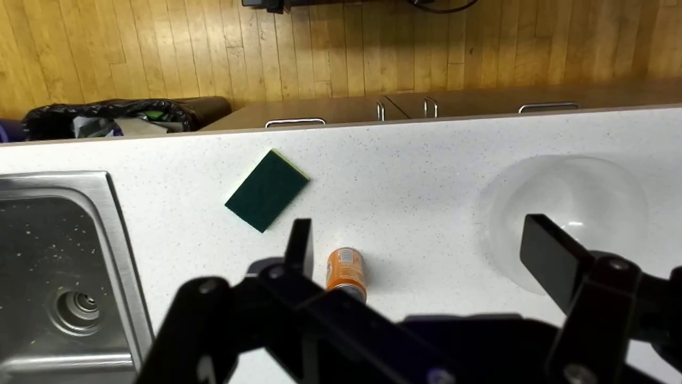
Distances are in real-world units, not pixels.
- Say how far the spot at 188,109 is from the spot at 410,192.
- Straight line: 86.6 centimeters.
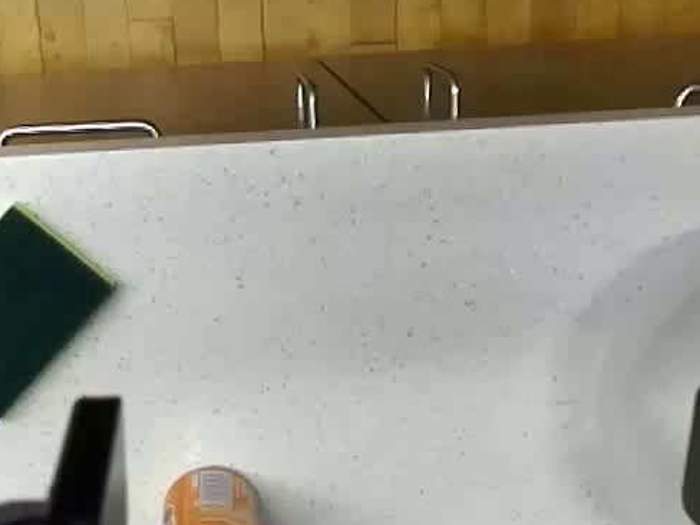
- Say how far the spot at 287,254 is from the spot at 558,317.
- Straight line: 15.7 centimeters.
